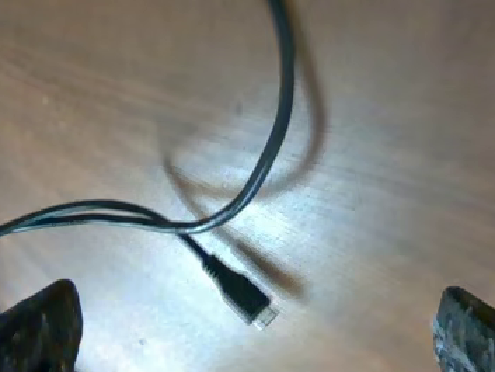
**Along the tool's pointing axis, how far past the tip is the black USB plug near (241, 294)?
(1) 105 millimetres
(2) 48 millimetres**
(1) 105 millimetres

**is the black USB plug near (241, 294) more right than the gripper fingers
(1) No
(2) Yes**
(1) No

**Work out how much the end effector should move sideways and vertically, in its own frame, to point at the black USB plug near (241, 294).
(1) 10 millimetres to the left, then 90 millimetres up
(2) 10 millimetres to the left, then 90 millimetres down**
(2) 10 millimetres to the left, then 90 millimetres down

